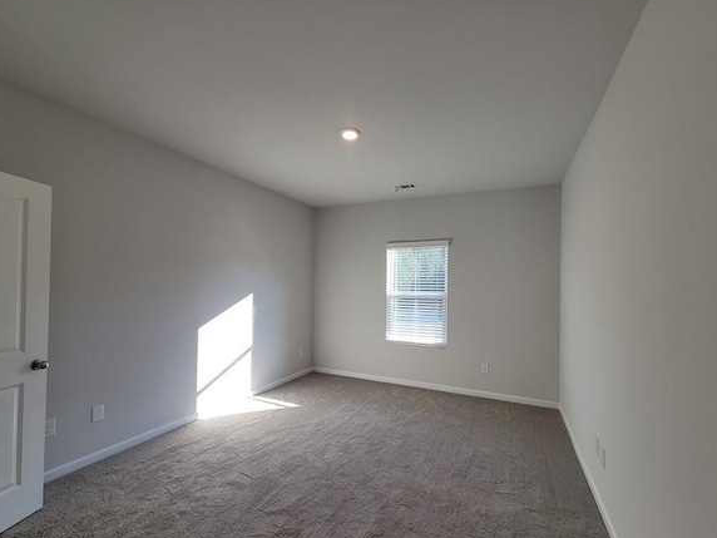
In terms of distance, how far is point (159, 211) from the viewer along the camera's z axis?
10.5 ft

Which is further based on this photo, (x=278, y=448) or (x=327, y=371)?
(x=327, y=371)

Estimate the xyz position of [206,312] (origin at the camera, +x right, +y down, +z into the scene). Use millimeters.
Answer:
(-1626, 474, 3671)

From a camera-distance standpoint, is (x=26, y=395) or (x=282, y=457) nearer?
(x=26, y=395)

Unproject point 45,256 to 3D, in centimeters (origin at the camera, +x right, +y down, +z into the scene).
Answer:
(-196, -7, 216)

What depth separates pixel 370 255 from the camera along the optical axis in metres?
5.18

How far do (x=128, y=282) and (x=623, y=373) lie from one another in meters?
3.52

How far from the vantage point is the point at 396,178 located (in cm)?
410

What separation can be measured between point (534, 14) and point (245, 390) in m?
4.30

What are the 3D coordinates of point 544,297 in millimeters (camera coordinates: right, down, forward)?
(2225, 353, 4175)

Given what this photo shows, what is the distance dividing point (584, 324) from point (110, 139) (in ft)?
13.3

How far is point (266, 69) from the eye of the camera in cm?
206

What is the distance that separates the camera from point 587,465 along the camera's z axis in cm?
253

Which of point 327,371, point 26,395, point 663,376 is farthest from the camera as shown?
point 327,371

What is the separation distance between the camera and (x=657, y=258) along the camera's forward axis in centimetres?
141

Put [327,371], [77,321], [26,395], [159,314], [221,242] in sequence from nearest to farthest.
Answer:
[26,395], [77,321], [159,314], [221,242], [327,371]

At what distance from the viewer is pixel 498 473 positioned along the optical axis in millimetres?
2595

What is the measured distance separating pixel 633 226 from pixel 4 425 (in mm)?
3528

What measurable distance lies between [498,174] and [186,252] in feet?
11.2

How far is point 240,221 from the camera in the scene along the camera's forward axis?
4146mm

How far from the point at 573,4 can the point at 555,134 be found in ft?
4.83

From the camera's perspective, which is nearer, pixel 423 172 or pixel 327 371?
pixel 423 172

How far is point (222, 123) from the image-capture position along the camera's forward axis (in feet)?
9.03
